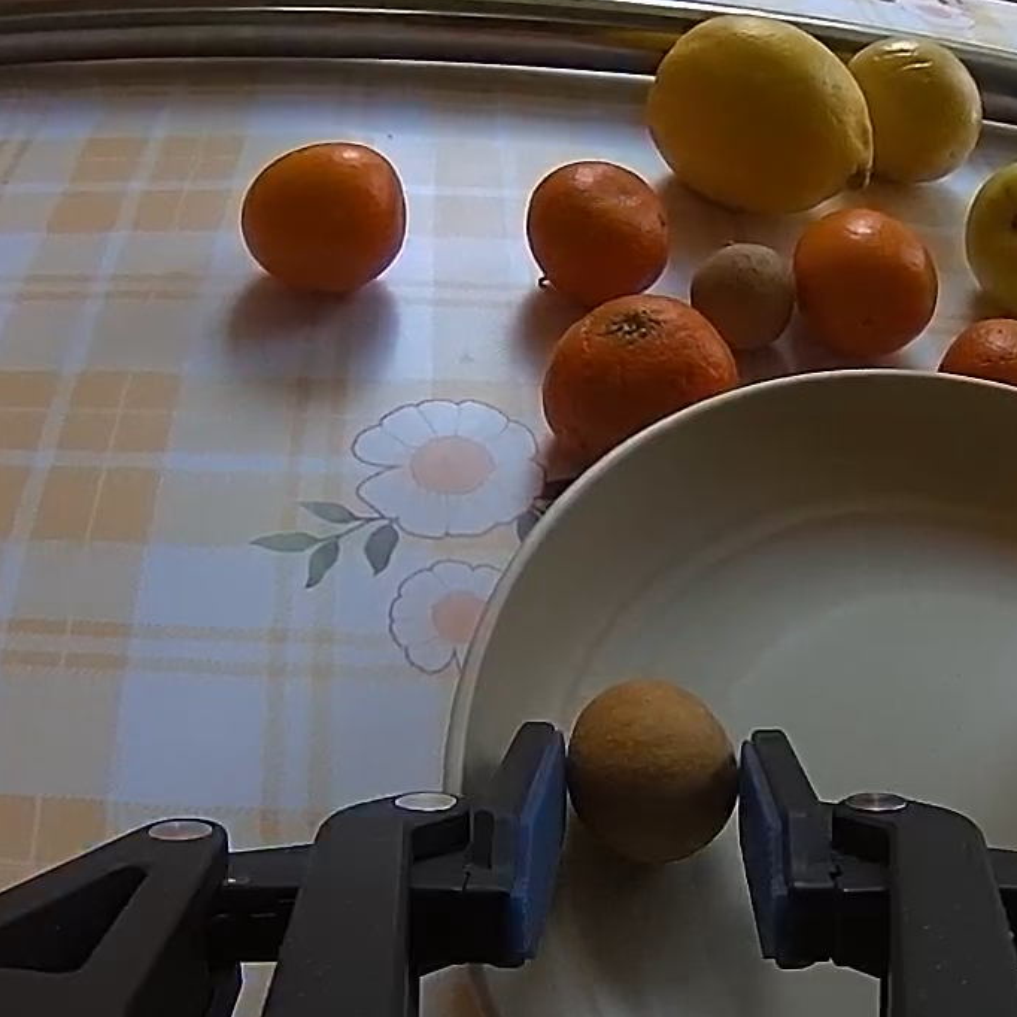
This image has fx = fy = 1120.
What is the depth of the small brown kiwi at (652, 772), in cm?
16.1
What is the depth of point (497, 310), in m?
0.263
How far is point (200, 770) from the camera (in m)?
0.171
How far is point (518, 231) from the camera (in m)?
0.287
